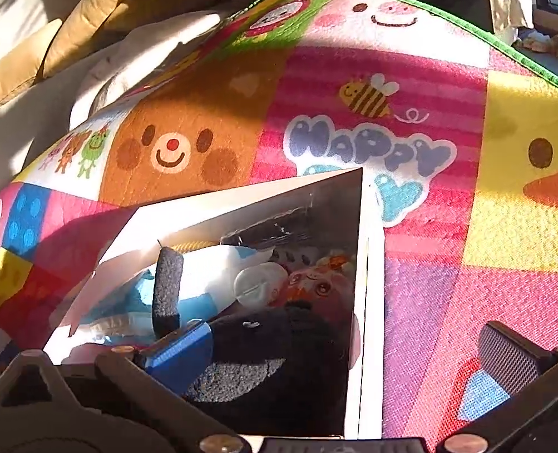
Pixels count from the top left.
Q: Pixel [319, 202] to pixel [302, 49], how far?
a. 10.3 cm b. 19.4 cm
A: b. 19.4 cm
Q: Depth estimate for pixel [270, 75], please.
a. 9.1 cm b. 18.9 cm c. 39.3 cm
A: c. 39.3 cm
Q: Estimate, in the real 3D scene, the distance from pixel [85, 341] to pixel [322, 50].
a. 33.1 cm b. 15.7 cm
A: a. 33.1 cm
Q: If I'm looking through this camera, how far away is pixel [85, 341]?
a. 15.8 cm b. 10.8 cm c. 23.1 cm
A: c. 23.1 cm
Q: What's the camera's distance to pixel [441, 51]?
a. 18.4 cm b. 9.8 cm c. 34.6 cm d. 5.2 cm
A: c. 34.6 cm
